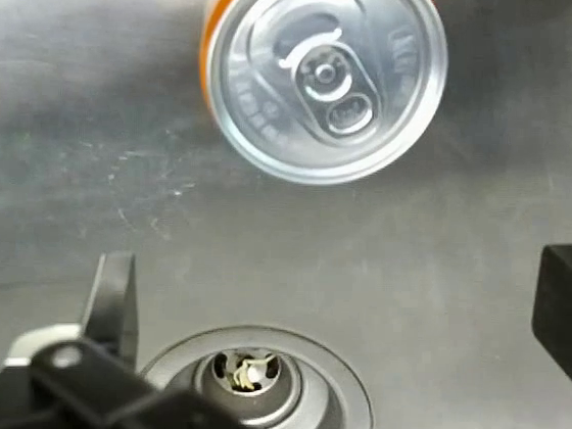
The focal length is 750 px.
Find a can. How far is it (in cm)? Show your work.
Pixel: (323, 59)
Endpoints: (202, 36), (446, 63)
Span in pixels = sqrt((446 - 202)^2 + (63 - 36)^2) = 245 px
Actual span ≈ 5.5 cm
Distance = focal length * actual span / span in pixels = 750 * 5.5 / 245 = 16.8 cm
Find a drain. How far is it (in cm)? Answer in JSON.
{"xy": [258, 368], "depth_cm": 36.4}
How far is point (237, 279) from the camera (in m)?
0.31
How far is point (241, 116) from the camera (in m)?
0.17
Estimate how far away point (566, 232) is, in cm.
29.3
